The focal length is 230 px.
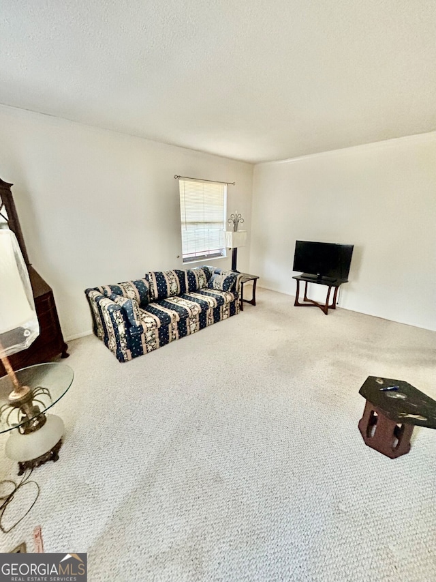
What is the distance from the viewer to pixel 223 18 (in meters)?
1.16

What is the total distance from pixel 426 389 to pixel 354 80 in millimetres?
2623

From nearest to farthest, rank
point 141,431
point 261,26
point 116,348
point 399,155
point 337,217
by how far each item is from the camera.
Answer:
point 261,26, point 141,431, point 116,348, point 399,155, point 337,217

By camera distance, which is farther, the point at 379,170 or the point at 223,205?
the point at 223,205

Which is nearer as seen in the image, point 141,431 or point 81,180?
point 141,431

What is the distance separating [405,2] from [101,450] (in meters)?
2.96

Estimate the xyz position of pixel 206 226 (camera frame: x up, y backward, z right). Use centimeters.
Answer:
(116, -424, -20)

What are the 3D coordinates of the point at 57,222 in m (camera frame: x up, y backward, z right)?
(0.77, -2.61, -1.79)

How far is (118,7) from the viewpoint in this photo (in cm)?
110

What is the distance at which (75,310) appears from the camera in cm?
295

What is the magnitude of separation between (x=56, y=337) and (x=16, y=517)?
1.55 m

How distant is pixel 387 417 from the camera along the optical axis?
1.42 m

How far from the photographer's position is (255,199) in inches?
191

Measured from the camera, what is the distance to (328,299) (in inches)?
148

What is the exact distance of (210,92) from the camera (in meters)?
1.87

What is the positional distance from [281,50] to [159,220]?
2471mm

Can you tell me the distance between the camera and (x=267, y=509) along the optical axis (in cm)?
127

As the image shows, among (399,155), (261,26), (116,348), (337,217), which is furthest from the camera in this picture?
(337,217)

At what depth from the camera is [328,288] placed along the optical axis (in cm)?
366

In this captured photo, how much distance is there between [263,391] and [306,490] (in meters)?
0.81

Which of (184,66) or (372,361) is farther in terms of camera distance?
(372,361)

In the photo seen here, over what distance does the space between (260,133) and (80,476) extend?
3576mm

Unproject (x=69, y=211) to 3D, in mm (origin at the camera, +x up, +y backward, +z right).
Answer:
(903, -2662, -1701)
